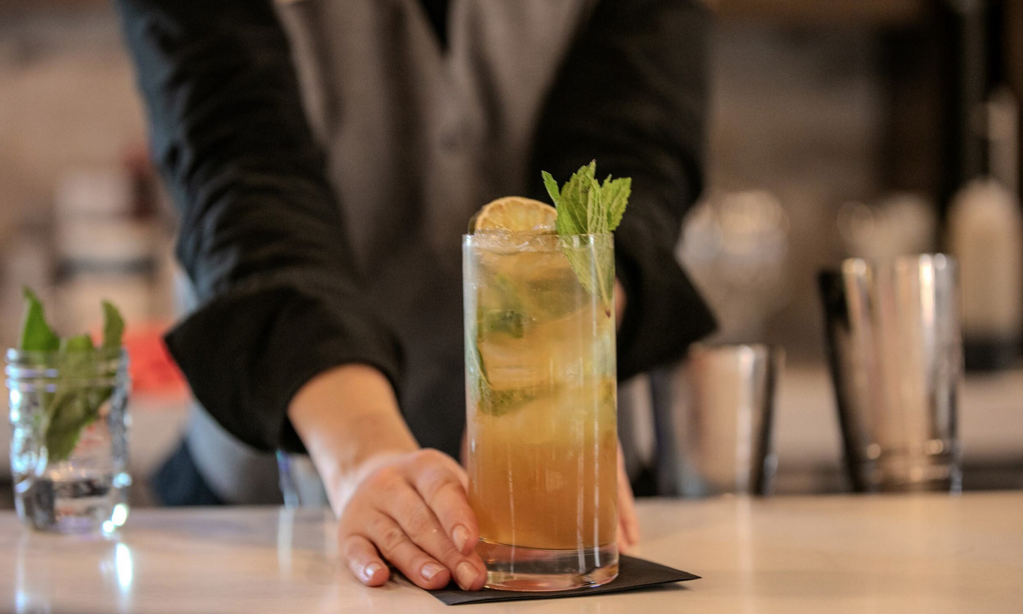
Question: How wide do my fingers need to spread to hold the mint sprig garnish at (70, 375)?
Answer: Approximately 59 mm

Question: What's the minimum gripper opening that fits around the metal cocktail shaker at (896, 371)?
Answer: Approximately 87 mm

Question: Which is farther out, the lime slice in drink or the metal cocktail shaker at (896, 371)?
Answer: The metal cocktail shaker

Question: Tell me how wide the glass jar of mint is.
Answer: Approximately 70 mm

